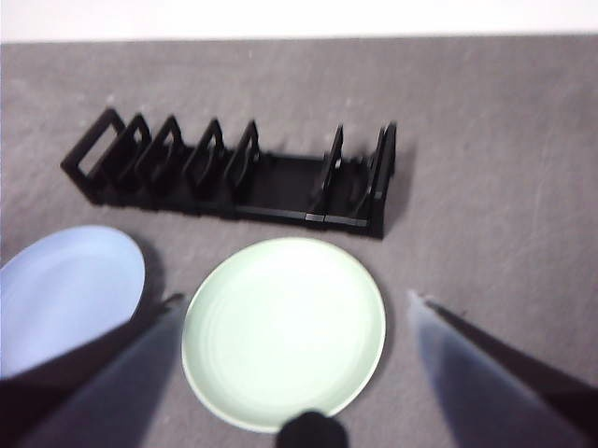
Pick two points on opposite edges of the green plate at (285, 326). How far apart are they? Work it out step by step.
Actual size ~ 20.9 cm
Edge pixels: (182, 361), (382, 303)
Apparent size = sqrt((382 - 182)**2 + (361 - 303)**2) = 208 px
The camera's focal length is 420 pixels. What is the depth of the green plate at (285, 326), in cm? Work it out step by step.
Depth = focal length * actual size / apparent size = 420 * 20.9 / 208 = 42.2 cm
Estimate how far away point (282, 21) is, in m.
0.776
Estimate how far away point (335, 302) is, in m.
0.444
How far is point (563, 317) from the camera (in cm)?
40.0
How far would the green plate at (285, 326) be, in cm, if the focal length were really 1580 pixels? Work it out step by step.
Depth = focal length * actual size / apparent size = 1580 * 20.9 / 208 = 158.8 cm
